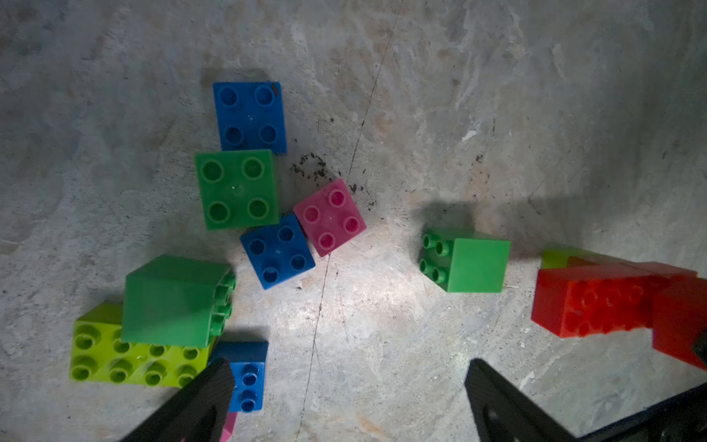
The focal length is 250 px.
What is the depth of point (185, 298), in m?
0.121
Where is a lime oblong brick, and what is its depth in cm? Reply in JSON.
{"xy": [106, 360], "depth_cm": 12.9}
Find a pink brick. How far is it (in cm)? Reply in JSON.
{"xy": [327, 214], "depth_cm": 14.1}
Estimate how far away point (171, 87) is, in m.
0.132
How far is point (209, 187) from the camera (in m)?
0.108
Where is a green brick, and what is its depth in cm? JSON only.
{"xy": [236, 175], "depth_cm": 10.9}
